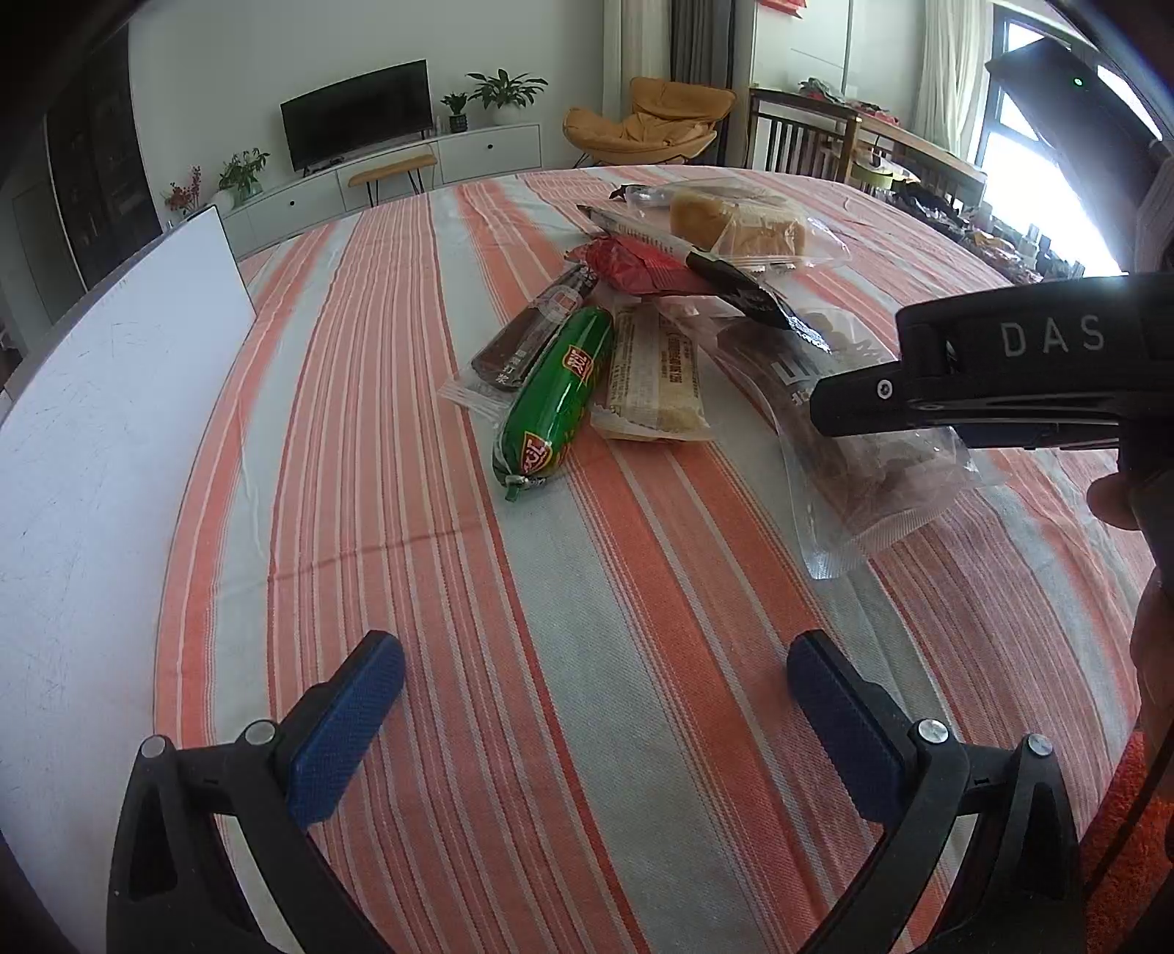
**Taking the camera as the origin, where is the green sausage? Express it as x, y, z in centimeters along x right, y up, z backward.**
(-1.5, 2.7, -13.9)

